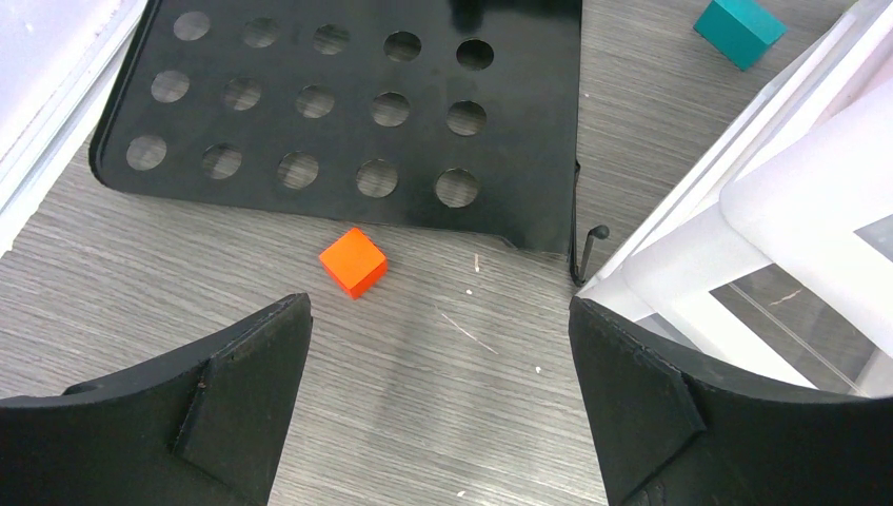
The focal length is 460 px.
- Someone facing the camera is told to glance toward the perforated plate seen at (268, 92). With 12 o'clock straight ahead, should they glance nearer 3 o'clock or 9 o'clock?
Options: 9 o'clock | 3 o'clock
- 3 o'clock
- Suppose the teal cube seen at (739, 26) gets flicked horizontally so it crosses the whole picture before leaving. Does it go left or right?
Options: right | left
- left
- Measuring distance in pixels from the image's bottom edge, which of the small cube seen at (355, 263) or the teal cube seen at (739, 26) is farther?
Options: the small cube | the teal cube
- the teal cube
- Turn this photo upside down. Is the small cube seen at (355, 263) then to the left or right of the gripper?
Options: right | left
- right
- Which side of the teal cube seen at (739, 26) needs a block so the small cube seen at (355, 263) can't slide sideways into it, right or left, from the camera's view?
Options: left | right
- left
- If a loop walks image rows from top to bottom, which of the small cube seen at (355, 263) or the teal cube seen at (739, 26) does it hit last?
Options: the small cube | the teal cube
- the small cube
